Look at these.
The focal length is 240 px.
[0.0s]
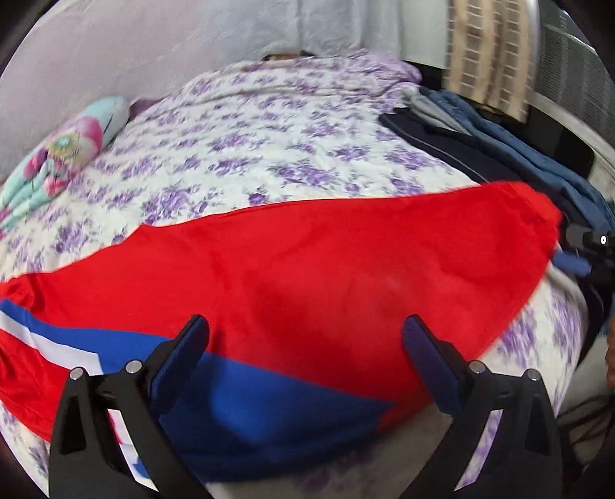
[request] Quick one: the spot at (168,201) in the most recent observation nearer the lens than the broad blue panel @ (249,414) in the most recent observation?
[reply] Nope.
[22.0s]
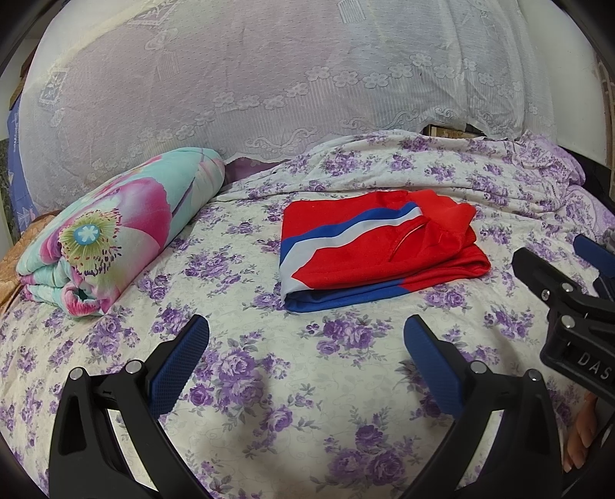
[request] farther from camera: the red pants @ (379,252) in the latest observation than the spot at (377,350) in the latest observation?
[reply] Yep.
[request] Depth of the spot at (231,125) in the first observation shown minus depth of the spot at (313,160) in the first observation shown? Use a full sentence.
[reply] The camera's distance to the spot at (231,125) in the first observation shown is greater than its distance to the spot at (313,160) in the first observation shown by 11.5cm.
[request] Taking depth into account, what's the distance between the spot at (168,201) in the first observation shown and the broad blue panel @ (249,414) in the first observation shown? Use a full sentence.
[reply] Measured in 3D, the distance from the spot at (168,201) in the first observation shown to the broad blue panel @ (249,414) in the first observation shown is 21.9cm.
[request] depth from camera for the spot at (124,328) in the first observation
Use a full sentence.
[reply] The photo places the spot at (124,328) in the first observation at a depth of 11.1cm.
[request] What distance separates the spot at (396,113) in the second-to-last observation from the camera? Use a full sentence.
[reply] The depth of the spot at (396,113) in the second-to-last observation is 43.9cm.
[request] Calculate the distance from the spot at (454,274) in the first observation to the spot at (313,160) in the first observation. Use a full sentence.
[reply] Measured in 3D, the distance from the spot at (454,274) in the first observation to the spot at (313,160) in the first observation is 20.5cm.
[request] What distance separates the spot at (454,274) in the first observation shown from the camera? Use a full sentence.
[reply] The spot at (454,274) in the first observation shown appears at a camera distance of 13.1cm.
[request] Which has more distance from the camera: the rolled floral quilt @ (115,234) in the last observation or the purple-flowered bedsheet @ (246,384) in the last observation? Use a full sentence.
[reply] Of the purple-flowered bedsheet @ (246,384) in the last observation and the rolled floral quilt @ (115,234) in the last observation, the more remote from the camera is the rolled floral quilt.
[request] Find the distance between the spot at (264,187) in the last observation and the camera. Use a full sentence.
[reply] Relative to the camera, the spot at (264,187) in the last observation sits at a depth of 42.9cm.
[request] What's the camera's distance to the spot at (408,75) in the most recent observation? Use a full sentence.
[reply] The spot at (408,75) in the most recent observation is at a depth of 34.6cm.
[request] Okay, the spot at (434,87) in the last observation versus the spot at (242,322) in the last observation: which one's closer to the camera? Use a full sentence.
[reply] Between the spot at (434,87) in the last observation and the spot at (242,322) in the last observation, the one closer to the camera is the spot at (242,322) in the last observation.
